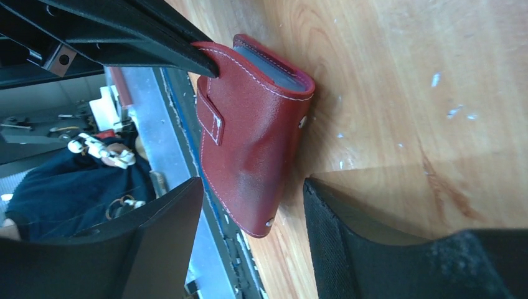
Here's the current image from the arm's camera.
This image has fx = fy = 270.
Q: Suppose the white fleck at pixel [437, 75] gets nudged to the right in the picture; would it end up more centred?
A) no B) yes
A: A
Q: Which gripper side, right or left, should face the white fleck for a sideways push, as the camera sees it?
A) left B) right
A: B
